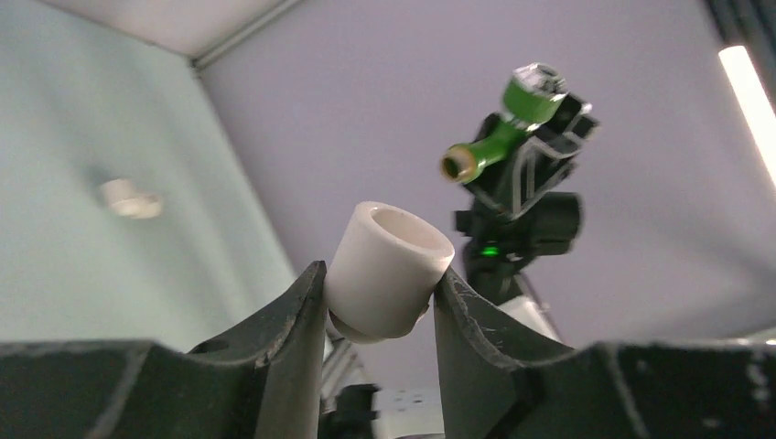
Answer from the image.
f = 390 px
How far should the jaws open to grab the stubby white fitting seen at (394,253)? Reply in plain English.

It's about 3.4 cm across.

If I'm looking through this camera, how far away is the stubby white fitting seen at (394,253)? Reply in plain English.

That's 11.8 cm.

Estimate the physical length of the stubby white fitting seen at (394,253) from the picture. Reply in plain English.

My estimate is 4.8 cm.

